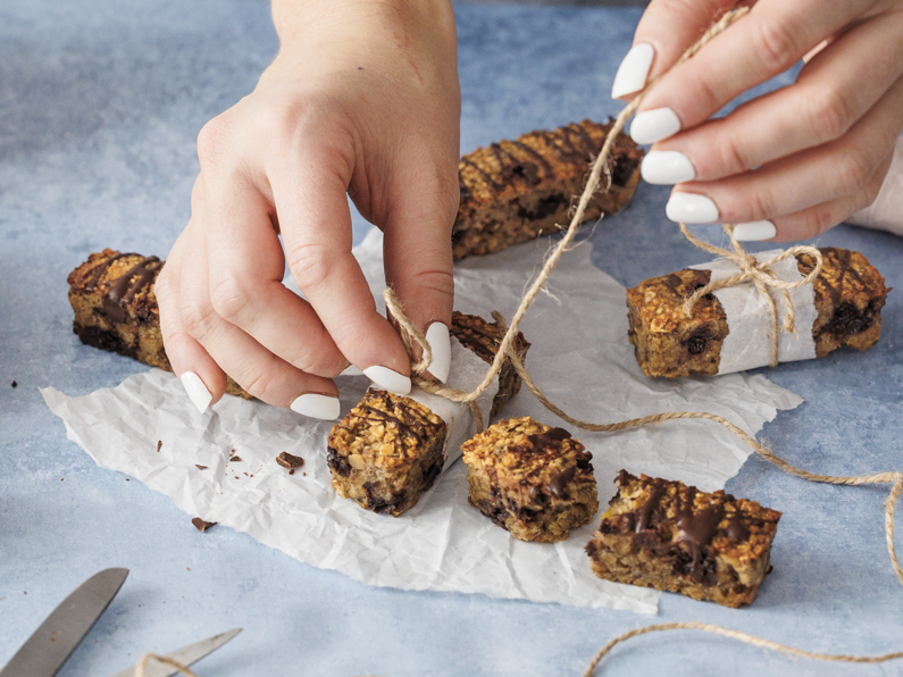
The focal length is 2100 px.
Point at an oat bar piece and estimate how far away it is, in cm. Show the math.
Pixel: (708, 317)
Edges: (629, 333), (886, 293)
Size in pixels = √((886 − 629)² + (333 − 293)²) = 260 px
True size ≈ 9.1 cm
Distance from the camera = focal length × true size / size in pixels = 2100 × 9.1 / 260 = 73.5 cm
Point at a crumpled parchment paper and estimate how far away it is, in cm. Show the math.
Pixel: (446, 520)
Edges: (102, 466), (801, 400)
Size in pixels = √((801 − 102)² + (466 − 400)²) = 702 px
True size ≈ 23.7 cm
Distance from the camera = focal length × true size / size in pixels = 2100 × 23.7 / 702 = 70.9 cm
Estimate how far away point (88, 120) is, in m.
0.87
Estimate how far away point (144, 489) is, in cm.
69.2
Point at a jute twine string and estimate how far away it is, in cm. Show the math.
Pixel: (566, 236)
Edges: (435, 393), (734, 8)
Size in pixels = √((734 − 435)² + (393 − 8)²) = 487 px
True size ≈ 14.6 cm
Distance from the camera = focal length × true size / size in pixels = 2100 × 14.6 / 487 = 63.0 cm
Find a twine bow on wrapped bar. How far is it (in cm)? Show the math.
Pixel: (757, 278)
Edges: (680, 231), (813, 284)
Size in pixels = √((813 − 680)² + (284 − 231)²) = 143 px
True size ≈ 5.0 cm
Distance from the camera = focal length × true size / size in pixels = 2100 × 5.0 / 143 = 73.4 cm
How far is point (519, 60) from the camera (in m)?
0.91
